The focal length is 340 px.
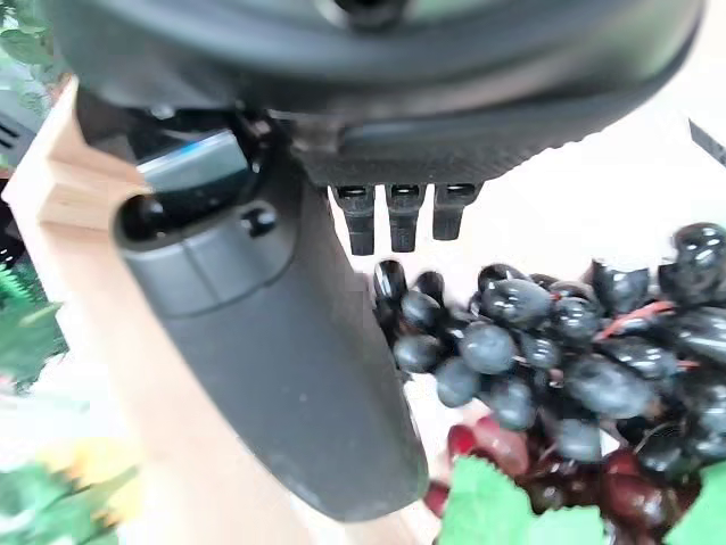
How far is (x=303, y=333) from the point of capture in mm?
64

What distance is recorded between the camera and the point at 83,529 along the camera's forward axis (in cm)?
11.6

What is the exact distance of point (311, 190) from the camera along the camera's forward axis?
6.6 centimetres

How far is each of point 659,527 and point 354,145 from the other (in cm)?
19.5

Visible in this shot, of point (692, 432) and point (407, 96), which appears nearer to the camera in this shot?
point (407, 96)

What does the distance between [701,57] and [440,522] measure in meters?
0.261

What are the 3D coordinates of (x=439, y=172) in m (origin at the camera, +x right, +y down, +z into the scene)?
(0.017, -0.022, 0.077)

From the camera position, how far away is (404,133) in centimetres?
5.8

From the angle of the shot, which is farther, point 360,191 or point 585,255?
point 585,255

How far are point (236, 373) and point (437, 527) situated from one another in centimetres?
19.1

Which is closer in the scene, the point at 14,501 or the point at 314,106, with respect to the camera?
the point at 314,106

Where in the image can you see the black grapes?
(544, 354)

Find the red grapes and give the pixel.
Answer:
(618,496)

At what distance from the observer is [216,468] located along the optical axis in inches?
6.30

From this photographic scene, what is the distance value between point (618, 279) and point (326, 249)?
13.7cm

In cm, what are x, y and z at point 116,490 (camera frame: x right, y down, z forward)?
(-9.7, 8.6, 13.1)

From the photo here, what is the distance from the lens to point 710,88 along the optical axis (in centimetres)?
15.5

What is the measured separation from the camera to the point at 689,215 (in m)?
0.164

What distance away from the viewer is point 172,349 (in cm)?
19.4
